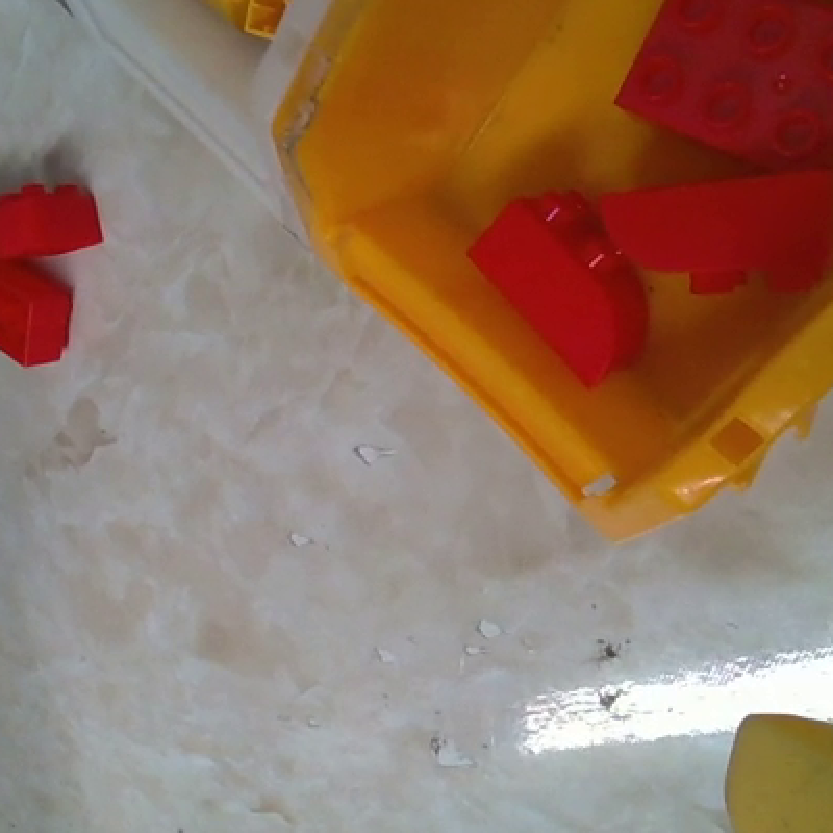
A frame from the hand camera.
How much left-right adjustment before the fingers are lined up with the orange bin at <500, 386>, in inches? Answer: Right by 1.6 in.
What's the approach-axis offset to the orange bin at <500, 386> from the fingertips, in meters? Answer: 0.126 m.
